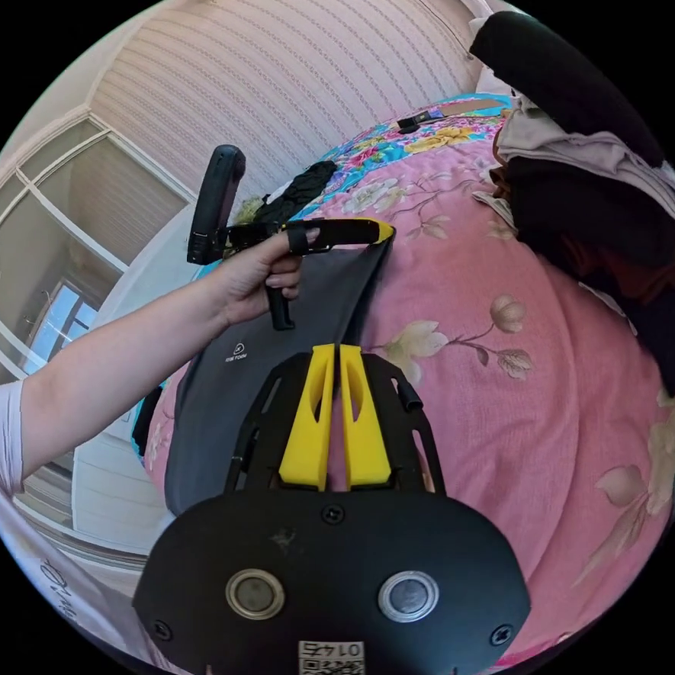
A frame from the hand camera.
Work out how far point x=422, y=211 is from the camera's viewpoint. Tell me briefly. I'd say 247 millimetres.
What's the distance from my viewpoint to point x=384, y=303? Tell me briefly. I'd estimate 208 millimetres.
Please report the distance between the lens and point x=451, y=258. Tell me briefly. Its depth is about 185 millimetres.
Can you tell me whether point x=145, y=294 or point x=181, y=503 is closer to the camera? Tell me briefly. That would be point x=181, y=503.
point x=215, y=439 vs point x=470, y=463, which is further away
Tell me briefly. Point x=215, y=439 is farther.
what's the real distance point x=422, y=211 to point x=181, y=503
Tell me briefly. Around 614 millimetres.
